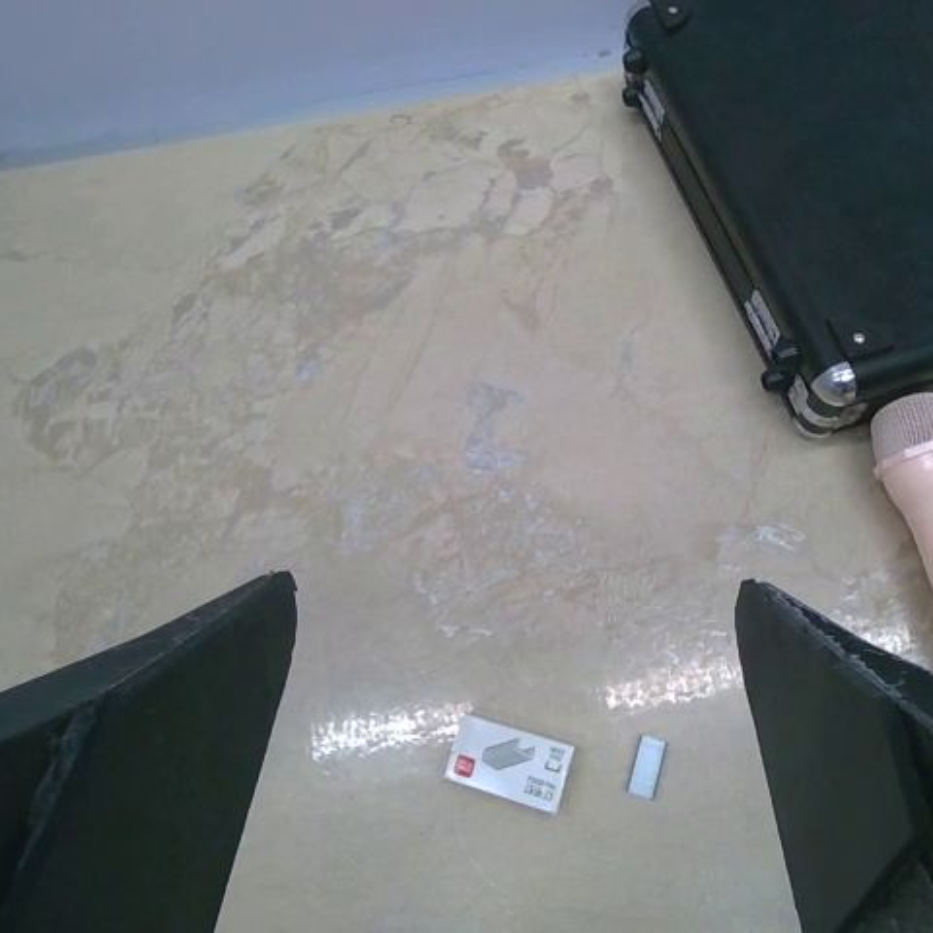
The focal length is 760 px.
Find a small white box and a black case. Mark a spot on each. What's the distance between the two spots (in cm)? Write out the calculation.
Small white box: at (508, 762), depth ≈ 34.1 cm
Black case: at (914, 222), depth ≈ 39.2 cm
Difference in the image plane ≈ 33.5 cm
Depth difference = 39.2 - 34.1 = 5.1 cm
Distance = sqrt(difference in the image plane^2 + depth difference^2) = sqrt(33.5^2 + 5.1^2) = 33.9 cm
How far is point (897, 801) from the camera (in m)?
0.082
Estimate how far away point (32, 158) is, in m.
0.529
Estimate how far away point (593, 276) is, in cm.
46.3
